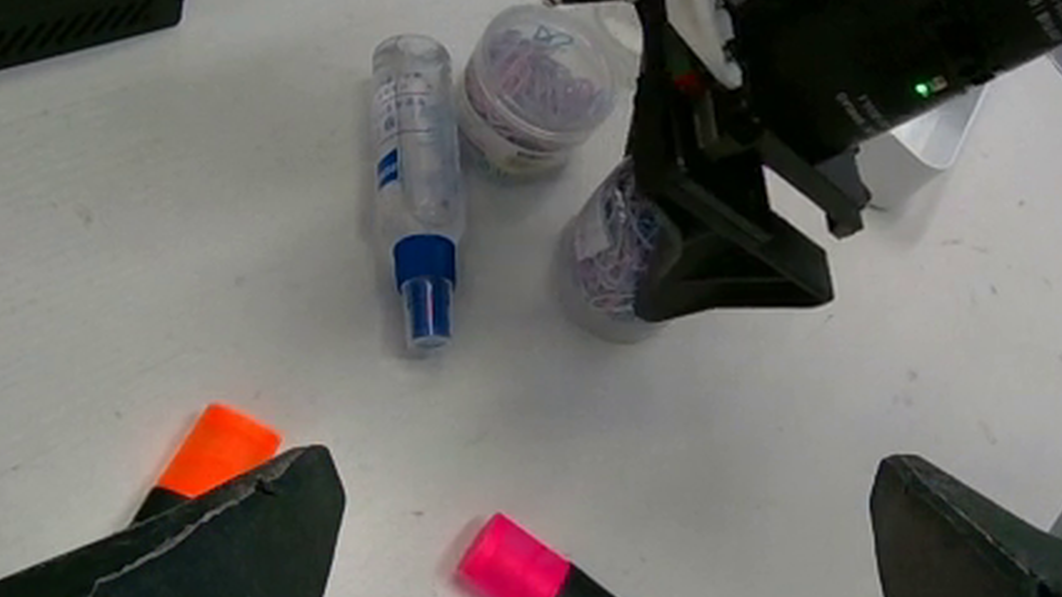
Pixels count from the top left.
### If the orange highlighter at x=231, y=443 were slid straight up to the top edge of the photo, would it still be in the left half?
yes

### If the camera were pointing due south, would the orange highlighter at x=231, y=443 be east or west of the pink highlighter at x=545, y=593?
east

